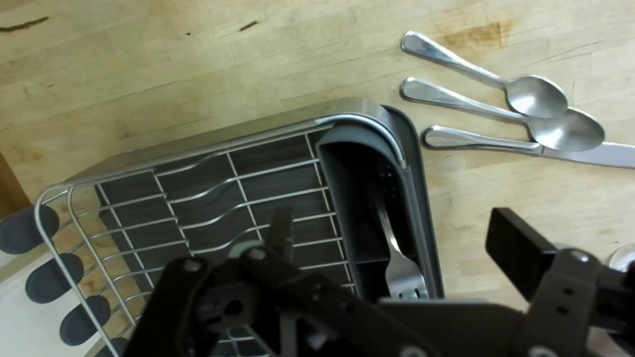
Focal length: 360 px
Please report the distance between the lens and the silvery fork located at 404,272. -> 27.2 cm
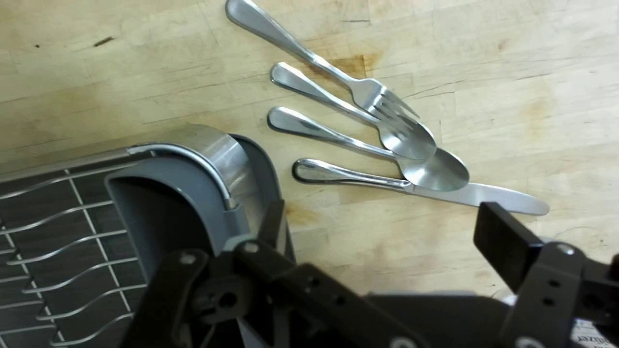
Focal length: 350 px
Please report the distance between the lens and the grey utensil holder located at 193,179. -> 21.6 cm
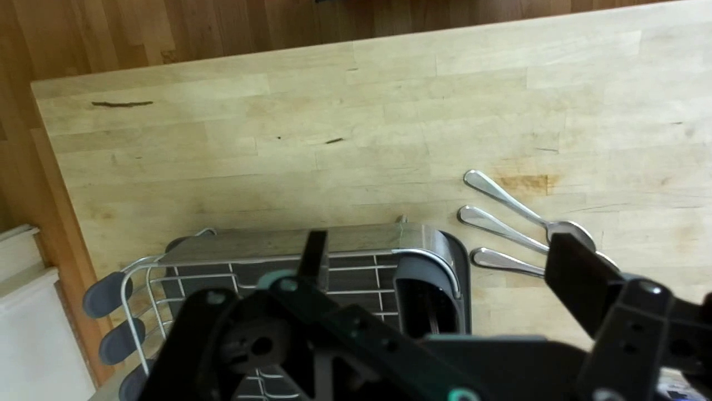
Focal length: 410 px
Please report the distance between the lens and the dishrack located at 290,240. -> 43.2 cm
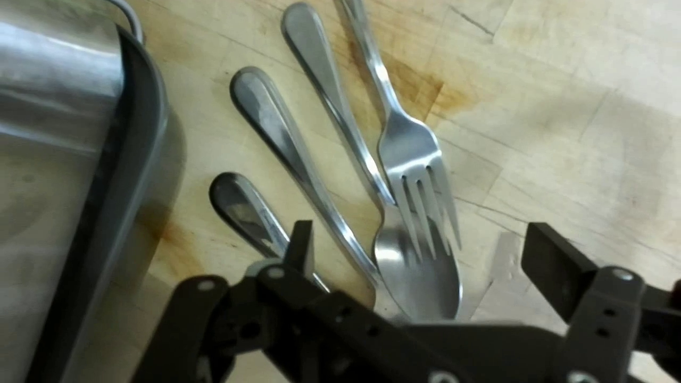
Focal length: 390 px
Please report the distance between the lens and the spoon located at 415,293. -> 18.1 cm
